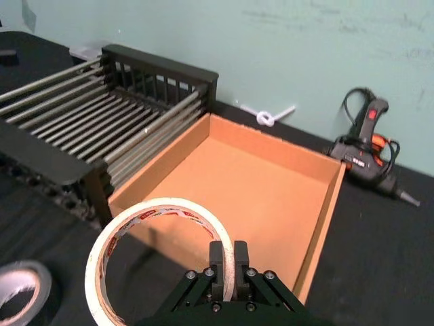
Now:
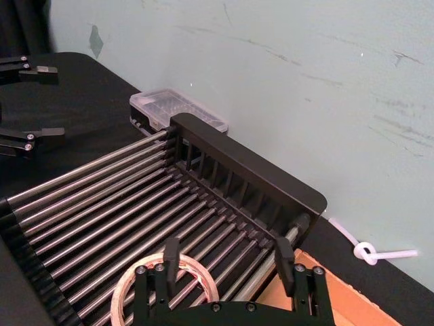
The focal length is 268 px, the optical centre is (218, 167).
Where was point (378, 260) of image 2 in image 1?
[274, 122]
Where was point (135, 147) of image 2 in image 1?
[76, 69]
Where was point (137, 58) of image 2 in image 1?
[70, 20]
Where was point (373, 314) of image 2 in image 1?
[258, 138]
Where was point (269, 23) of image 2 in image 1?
out of view
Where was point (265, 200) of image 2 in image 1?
[181, 89]
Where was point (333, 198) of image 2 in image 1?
[238, 88]
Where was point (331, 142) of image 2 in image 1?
[223, 42]
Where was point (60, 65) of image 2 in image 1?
out of view
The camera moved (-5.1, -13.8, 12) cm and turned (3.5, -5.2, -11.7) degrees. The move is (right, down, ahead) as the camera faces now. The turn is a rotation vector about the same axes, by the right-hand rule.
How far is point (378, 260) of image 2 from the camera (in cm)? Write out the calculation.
In image 1: (274, 122)
Lens distortion: small
Corrected for the turn = (274, 122) rotated by (-3.5, 5.2, 11.7) degrees = (306, 153)
Shift in y = 153 - 260 = -107 px
Pixels from centre = 153 - 167 = -14 px
Depth = (focal length * move down - pixels from centre * move ahead) / shift = (268 * (-13.8) - (-14) * 12) / (-107) = (-3698.4 - (-168)) / (-107) = -3530.4 / (-107) = 33.0 cm
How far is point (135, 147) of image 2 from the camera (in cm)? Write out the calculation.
In image 1: (76, 69)
Lens distortion: small
Corrected for the turn = (76, 69) rotated by (-3.5, 5.2, 11.7) degrees = (128, 68)
Shift in y = 68 - 147 = -79 px
Pixels from centre = 68 - 167 = -99 px
Depth = (focal length * move down - pixels from centre * move ahead) / shift = (268 * (-13.8) - (-99) * 12) / (-79) = (-3698.4 - (-1188)) / (-79) = -2510.4 / (-79) = 31.8 cm
